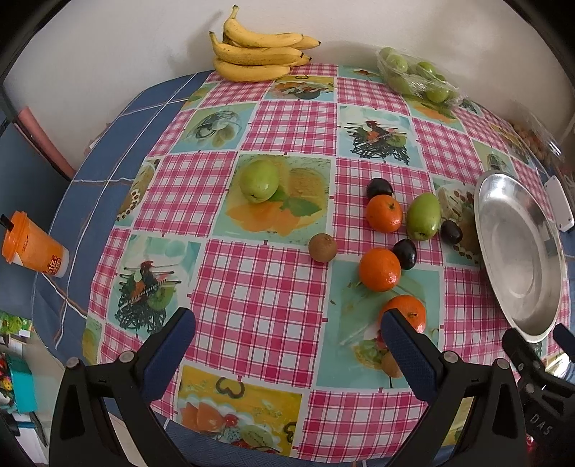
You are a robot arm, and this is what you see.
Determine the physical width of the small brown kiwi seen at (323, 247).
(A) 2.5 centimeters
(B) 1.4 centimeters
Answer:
A
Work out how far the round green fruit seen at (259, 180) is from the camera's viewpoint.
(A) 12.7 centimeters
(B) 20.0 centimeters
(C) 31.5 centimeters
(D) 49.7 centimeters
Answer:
B
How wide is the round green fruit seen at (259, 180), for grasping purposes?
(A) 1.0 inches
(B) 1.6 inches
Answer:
B
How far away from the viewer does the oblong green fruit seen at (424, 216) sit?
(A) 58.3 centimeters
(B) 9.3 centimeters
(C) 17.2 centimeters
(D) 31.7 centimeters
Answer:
C
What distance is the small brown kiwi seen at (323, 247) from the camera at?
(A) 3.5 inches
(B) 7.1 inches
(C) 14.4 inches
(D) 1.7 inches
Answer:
B
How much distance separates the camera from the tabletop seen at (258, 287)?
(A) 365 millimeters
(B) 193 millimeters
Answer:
B
